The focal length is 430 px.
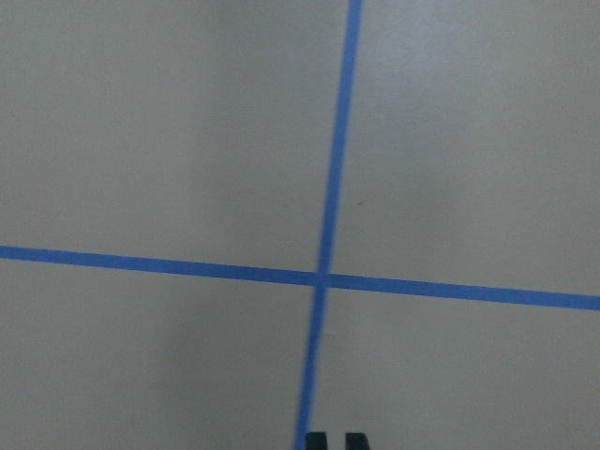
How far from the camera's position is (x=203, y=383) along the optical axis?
32.0cm

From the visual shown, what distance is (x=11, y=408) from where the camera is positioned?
1.086 feet

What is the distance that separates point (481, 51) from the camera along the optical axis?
0.31 meters

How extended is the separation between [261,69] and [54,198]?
18.7 cm

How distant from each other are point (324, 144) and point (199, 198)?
10.2cm

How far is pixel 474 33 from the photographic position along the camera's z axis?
0.32 m

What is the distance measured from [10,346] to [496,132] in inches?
15.70

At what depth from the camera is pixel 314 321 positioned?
316mm

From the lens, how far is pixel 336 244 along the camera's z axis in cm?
31.7

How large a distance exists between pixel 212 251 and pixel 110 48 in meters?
0.18

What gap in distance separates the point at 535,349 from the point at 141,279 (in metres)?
0.29

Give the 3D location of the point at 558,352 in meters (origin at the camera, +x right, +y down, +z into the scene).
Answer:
(0.181, 0.090, 0.303)

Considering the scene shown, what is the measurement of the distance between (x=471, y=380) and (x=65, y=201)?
0.33m

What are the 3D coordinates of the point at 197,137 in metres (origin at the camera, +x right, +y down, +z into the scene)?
(-0.078, -0.065, 0.328)

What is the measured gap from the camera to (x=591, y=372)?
300mm

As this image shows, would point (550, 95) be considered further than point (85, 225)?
No

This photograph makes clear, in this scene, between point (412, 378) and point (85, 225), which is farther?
point (85, 225)

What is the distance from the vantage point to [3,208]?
0.34m

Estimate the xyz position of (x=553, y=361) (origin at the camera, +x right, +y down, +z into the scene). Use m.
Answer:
(0.178, 0.097, 0.303)

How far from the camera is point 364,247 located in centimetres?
31.6
